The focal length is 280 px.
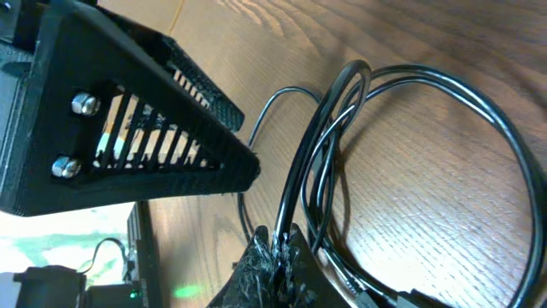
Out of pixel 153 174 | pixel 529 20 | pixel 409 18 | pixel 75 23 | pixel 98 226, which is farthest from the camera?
pixel 98 226

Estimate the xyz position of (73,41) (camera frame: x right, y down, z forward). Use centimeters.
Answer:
(-5.2, -2.9, 7.2)

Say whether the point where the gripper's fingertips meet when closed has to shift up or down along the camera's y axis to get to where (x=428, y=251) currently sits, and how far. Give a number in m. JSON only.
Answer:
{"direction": "down", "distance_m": 0.019}

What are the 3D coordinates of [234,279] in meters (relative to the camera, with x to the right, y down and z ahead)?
(-0.008, 0.029, 0.063)

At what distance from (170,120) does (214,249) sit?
0.853 ft

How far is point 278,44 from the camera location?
31.3 centimetres

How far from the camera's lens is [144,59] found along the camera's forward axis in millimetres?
85

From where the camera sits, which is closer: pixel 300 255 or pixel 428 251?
pixel 300 255

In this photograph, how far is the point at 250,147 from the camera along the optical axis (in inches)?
12.14

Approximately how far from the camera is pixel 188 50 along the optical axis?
0.568 m

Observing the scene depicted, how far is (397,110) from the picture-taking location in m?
0.184

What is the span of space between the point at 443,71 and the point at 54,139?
0.626 feet

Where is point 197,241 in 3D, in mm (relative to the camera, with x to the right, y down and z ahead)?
(-93, 113, 352)

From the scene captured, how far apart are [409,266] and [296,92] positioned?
17.6cm

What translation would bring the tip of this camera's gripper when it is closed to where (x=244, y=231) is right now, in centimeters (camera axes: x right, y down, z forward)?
(-2.6, 4.5, 18.6)

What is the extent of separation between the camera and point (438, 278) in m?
0.143

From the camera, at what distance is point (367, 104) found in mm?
203

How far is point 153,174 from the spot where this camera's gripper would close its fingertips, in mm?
50

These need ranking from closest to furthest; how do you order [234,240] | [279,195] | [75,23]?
[75,23] → [279,195] → [234,240]

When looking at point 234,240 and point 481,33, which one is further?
point 234,240

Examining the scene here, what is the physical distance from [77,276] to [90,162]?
0.366 metres

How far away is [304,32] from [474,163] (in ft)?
0.660

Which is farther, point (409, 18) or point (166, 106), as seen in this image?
point (409, 18)

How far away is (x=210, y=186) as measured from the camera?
0.108m

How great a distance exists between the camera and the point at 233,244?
0.955 ft

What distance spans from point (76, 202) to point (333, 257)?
6.17 inches

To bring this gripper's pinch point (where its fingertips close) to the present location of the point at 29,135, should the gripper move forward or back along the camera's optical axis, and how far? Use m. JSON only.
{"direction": "back", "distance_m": 0.019}
